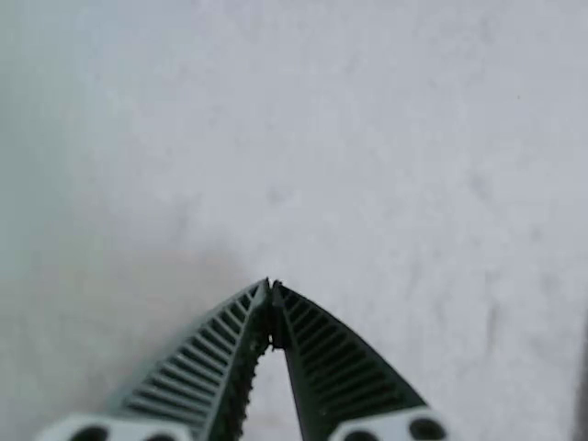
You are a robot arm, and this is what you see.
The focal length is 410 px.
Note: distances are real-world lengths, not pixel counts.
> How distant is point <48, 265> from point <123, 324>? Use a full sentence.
The distance of point <123, 324> from point <48, 265> is about 3.1 centimeters.
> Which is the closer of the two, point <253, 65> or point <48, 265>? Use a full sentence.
Point <253, 65> and point <48, 265> differ in depth, and the closer of them is point <48, 265>.
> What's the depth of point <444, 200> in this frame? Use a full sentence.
Point <444, 200> has a depth from the camera of 15.4 centimeters.
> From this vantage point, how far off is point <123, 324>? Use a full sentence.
From the viewpoint of this photo, point <123, 324> is 13.3 centimeters away.
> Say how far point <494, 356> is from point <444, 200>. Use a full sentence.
The vector from point <494, 356> to point <444, 200> has a length of 5.7 centimeters.
